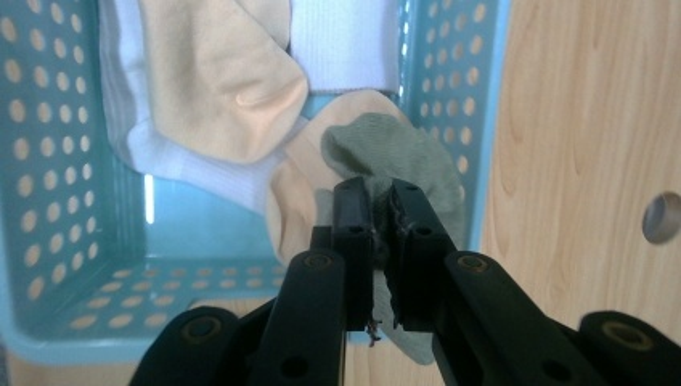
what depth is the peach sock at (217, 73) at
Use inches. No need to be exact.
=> Approximately 8 in
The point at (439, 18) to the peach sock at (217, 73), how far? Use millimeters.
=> Approximately 130 mm
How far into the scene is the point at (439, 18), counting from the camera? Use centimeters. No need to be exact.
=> Approximately 20 cm
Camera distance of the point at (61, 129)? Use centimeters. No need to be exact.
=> Approximately 16 cm
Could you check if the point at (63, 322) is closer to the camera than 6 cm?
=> No
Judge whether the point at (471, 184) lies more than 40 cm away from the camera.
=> No
